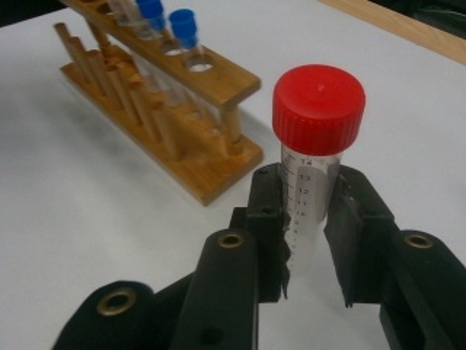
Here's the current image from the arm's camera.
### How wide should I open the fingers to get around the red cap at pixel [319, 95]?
1.5 centimeters

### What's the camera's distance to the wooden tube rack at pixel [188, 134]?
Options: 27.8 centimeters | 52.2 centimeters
27.8 centimeters

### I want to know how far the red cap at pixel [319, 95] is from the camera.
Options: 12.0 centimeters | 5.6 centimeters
5.6 centimeters

